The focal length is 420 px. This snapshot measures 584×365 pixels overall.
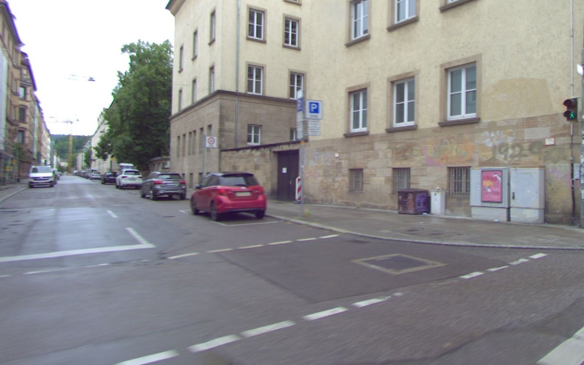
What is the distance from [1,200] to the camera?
21717 mm

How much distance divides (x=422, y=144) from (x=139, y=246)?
987 cm

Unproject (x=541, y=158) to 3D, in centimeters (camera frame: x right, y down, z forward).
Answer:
(676, -64, 1114)

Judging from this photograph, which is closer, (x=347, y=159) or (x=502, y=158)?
(x=502, y=158)

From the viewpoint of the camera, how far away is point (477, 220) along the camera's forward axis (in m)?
11.4

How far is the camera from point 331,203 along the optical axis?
61.3ft

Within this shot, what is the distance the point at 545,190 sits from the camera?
1088 centimetres

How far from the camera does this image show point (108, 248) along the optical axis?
8.50 meters

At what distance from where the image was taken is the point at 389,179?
15788 mm

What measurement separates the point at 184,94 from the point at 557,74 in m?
31.4

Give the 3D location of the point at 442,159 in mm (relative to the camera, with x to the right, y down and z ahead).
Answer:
(4986, -756, 13790)

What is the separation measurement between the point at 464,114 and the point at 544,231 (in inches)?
213

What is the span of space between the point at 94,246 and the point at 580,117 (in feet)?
37.4

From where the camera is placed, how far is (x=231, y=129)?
94.2 feet

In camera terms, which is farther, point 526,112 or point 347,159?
point 347,159

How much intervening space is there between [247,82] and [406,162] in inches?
667

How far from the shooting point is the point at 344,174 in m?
17.9

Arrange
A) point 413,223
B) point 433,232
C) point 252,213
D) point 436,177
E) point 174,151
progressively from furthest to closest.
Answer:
1. point 174,151
2. point 252,213
3. point 436,177
4. point 413,223
5. point 433,232

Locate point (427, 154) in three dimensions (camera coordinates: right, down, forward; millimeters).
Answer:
(4679, -912, 14301)

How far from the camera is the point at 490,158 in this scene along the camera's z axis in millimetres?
12338

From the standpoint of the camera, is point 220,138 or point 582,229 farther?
point 220,138

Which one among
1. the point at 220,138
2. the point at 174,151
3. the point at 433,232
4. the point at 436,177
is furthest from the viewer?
the point at 174,151

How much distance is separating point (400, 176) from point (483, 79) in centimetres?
449
